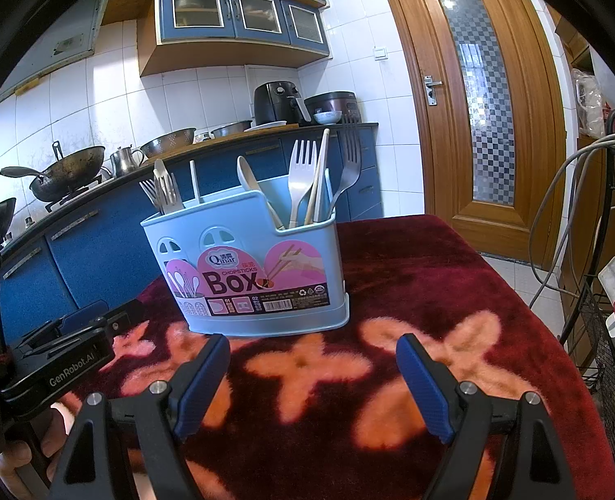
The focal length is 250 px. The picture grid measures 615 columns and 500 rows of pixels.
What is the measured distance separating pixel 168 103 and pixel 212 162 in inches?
25.94

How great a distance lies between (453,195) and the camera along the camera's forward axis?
4.149 feet

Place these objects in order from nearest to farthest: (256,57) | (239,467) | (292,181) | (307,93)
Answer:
(239,467) → (292,181) → (256,57) → (307,93)

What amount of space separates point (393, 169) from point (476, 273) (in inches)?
53.19

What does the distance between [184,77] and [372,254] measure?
133.5 centimetres

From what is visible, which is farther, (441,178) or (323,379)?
(441,178)

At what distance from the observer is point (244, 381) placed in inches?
7.18

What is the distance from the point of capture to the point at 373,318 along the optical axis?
0.774ft

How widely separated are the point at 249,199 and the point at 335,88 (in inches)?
64.57

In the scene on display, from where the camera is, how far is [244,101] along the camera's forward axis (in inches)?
50.34

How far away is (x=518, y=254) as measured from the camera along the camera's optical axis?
108.2cm

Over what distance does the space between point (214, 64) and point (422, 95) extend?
116.8 cm

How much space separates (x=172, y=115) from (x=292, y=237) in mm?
1233

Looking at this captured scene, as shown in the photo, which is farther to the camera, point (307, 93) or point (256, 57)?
point (307, 93)

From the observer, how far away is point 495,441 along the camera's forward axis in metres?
0.08

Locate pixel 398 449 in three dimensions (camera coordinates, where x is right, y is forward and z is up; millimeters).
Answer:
(54, 106, -116)

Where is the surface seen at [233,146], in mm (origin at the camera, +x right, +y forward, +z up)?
(-242, 756, 344)

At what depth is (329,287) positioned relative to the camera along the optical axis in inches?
8.71

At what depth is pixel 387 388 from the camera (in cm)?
15.3

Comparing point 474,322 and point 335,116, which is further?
point 335,116

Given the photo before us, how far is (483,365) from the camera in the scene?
145 mm

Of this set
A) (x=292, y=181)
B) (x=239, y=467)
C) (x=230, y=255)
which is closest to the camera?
(x=239, y=467)

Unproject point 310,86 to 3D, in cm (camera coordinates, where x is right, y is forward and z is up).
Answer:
(1.6, 153.0, 117.9)
